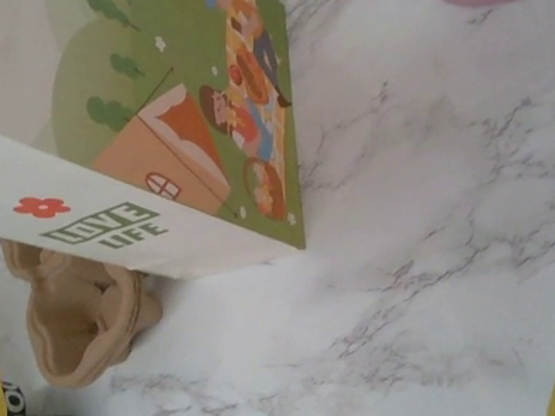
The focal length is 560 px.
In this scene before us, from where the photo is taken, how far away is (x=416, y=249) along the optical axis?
1.075 feet

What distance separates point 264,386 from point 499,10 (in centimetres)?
27.8

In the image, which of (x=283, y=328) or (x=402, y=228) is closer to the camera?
(x=402, y=228)

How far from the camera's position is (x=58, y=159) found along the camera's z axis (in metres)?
0.228

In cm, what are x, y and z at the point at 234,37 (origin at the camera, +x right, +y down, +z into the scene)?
(-2.9, -11.5, 36.9)

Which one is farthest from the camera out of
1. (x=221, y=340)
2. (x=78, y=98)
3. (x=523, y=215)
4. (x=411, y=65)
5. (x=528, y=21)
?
(x=221, y=340)

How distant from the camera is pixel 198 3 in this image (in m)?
0.342

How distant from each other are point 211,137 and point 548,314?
0.654ft

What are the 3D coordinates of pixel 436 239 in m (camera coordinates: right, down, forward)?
(0.092, 0.018, 0.323)

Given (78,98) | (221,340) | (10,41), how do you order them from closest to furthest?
(10,41) → (78,98) → (221,340)

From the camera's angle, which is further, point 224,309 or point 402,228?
point 224,309

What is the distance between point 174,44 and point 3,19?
10.7 centimetres

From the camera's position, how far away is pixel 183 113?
299 mm

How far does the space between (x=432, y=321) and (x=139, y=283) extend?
0.197 m

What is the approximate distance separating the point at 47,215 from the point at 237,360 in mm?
164

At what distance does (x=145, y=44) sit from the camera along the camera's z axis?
0.285m

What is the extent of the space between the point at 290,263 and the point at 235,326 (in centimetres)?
5.9

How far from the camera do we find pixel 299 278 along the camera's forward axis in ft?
1.209

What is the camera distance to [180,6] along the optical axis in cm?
32.3

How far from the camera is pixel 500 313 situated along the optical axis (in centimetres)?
29.3

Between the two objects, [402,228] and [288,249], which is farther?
[288,249]

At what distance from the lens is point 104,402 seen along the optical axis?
1.438 ft

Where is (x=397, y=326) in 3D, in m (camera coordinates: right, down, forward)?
(0.068, 0.067, 0.322)
